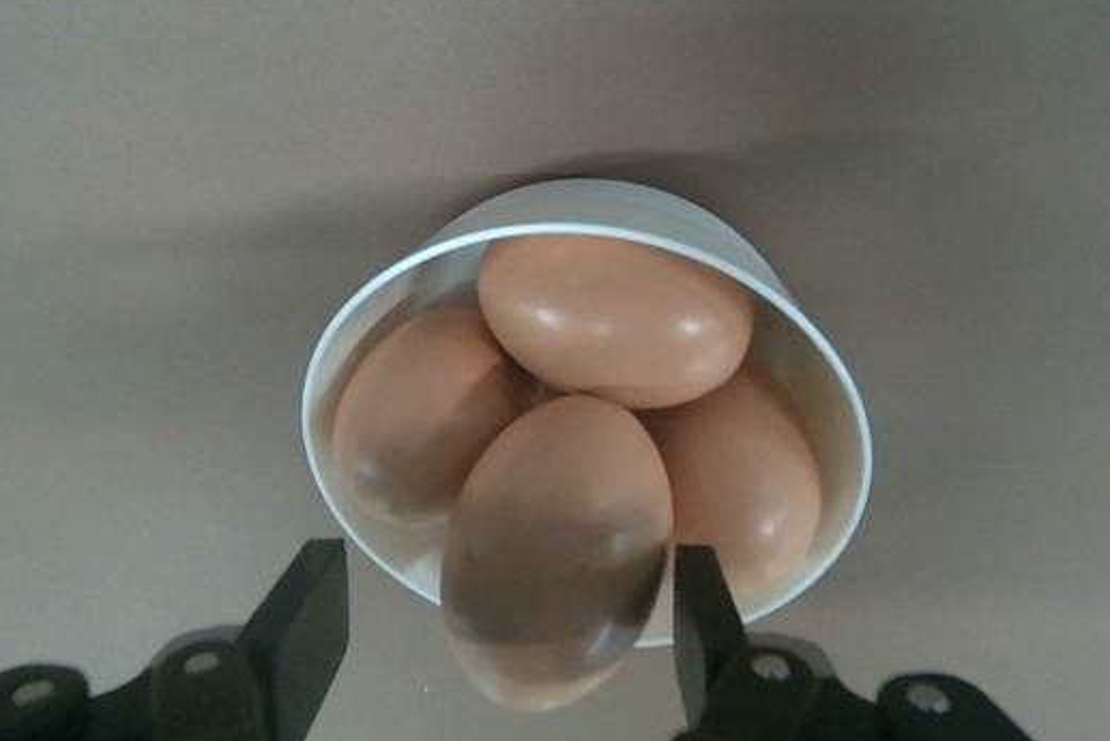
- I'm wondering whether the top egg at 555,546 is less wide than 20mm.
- No
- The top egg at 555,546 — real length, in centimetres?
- It comes to about 5.9cm.
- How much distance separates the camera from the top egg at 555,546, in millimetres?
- It's 148mm away.
